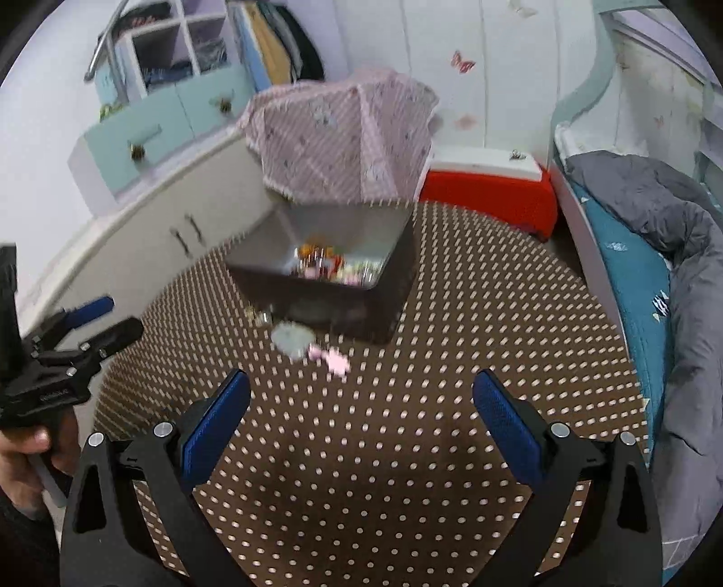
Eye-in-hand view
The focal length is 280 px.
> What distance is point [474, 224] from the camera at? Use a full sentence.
The z-distance from the camera to point [474, 224] is 0.298 m.
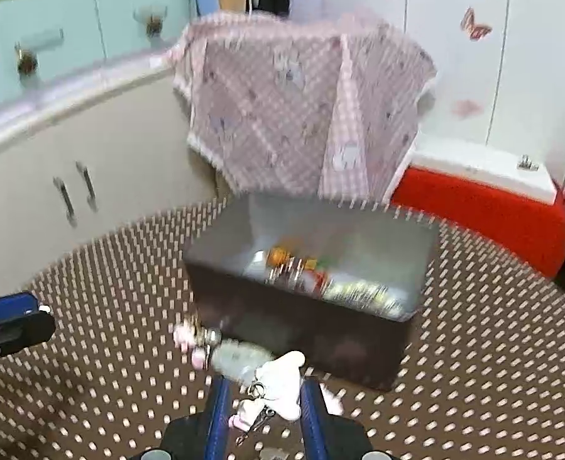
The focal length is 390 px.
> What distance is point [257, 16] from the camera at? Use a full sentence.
The z-distance from the camera to point [257, 16] is 1.153 m.
